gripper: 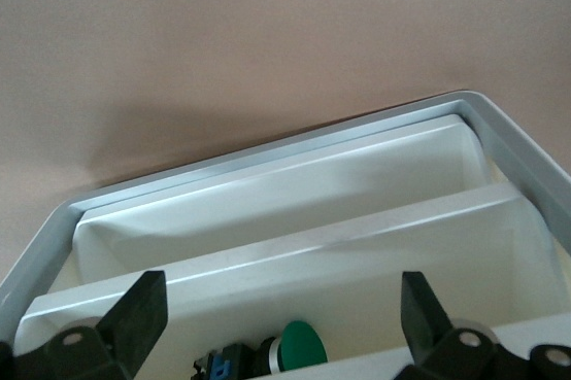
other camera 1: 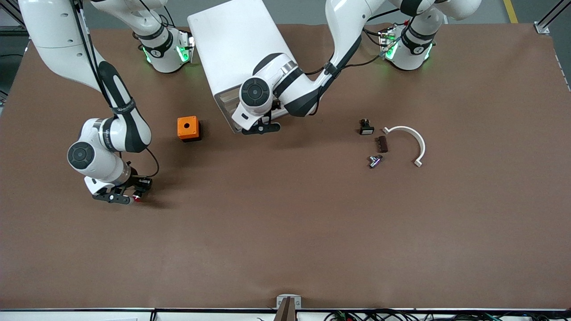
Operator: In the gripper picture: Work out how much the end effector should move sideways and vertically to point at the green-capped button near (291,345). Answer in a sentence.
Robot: Shift it 1 millimetre right and 49 millimetres down.
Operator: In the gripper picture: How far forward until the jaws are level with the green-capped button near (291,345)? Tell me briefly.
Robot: 42 millimetres from the fingertips.
